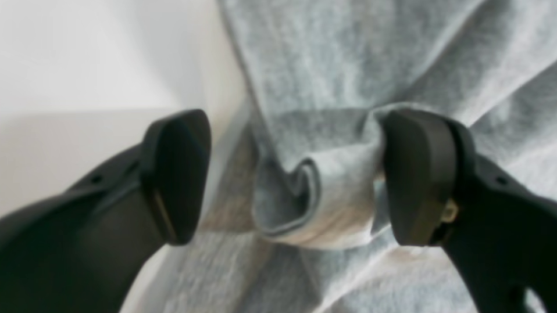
Q1. What's the depth to the point at column 132, row 173? Round it.
A1. Depth: 3in.

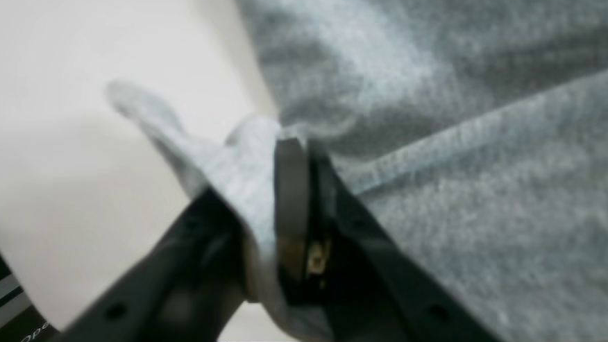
Q2. What's the depth to the point at column 175, row 39? Round it.
A2. Depth: 7in.

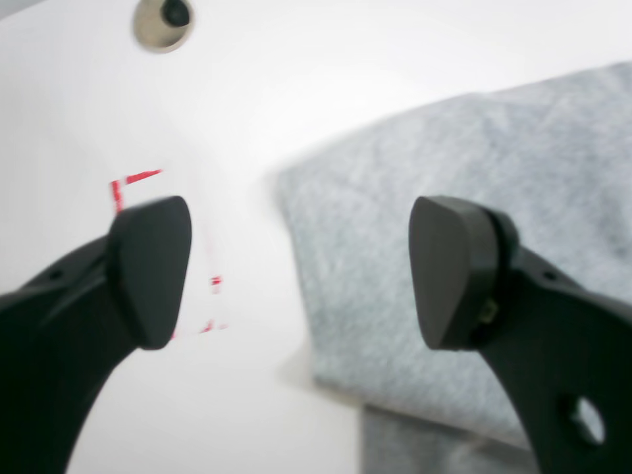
Q3. What's the depth to the point at column 150, row 130? Round it.
A3. Depth: 14in.

